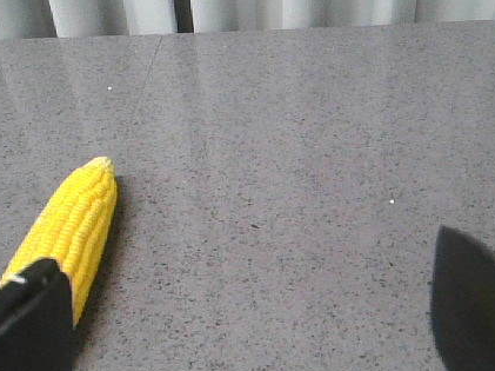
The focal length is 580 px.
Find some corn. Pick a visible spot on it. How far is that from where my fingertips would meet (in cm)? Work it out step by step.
Where the fingertips would meet: at (259, 295), depth ≈ 11.7 cm
Corn: at (68, 232), depth ≈ 36.9 cm
Ahead = object depth − fingertip depth = 36.9 − 11.7 = 25.2 cm
Right of the fingertips ≈ -11.5 cm
Down from the fingertips ≈ 2.9 cm
Distance = √(ahead² + right² + down²) = √(25.2² + (-11.5)² + 2.9²) = 27.9 cm
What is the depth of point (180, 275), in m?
0.393
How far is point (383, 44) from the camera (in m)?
0.681
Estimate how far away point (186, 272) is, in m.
0.395
